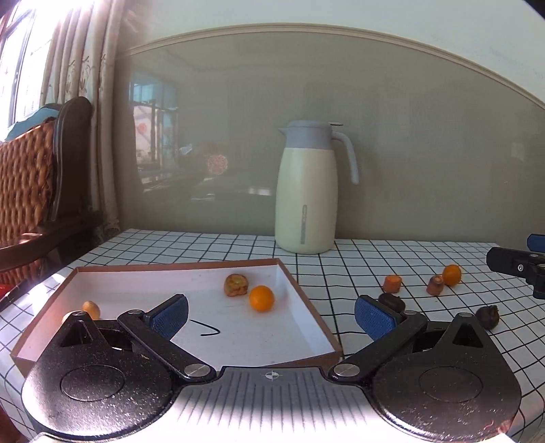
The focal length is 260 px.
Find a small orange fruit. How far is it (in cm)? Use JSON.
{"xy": [261, 298], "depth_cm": 32.0}
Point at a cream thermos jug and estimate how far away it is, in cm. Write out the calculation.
Pixel: (307, 191)
Endpoints: (313, 253), (321, 121)
Size in the image = √((321 - 313)² + (253 - 121)²) = 132 px
Physical size ≈ 26.8 cm
Distance from the camera = focal length × physical size / size in the image = 260 × 26.8 / 132 = 52.8 cm
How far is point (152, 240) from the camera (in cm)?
57.7
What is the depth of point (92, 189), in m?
0.60
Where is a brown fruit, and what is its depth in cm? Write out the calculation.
Pixel: (236, 285)
Endpoints: (223, 285), (248, 285)
Size in the image = 248 - 223 = 25 px
Physical size ≈ 3.5 cm
Distance from the camera = focal length × physical size / size in the image = 260 × 3.5 / 25 = 36.4 cm
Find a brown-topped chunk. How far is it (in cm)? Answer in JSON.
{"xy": [435, 285], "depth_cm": 35.2}
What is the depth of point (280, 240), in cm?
54.4
